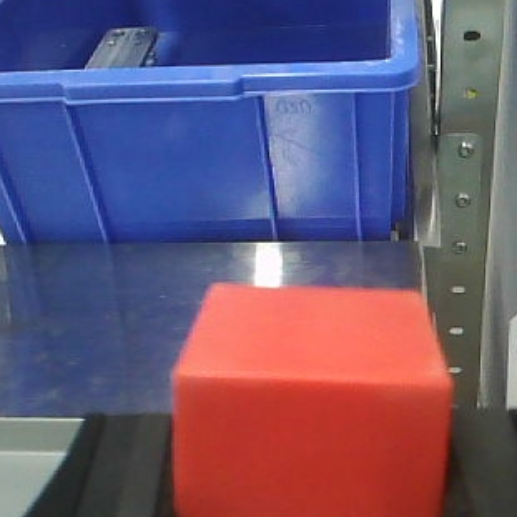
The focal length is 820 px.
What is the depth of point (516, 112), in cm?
86.3
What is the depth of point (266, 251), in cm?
59.2
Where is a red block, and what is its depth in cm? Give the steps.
Pixel: (311, 448)
Endpoints: (174, 445), (448, 455)
Span in pixels = sqrt((448 - 174)**2 + (455 - 445)**2) = 274 px
Physical span ~ 3.2 cm
Distance = focal length * physical span / span in pixels = 820 * 3.2 / 274 = 9.6 cm
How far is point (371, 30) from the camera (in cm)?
92.5
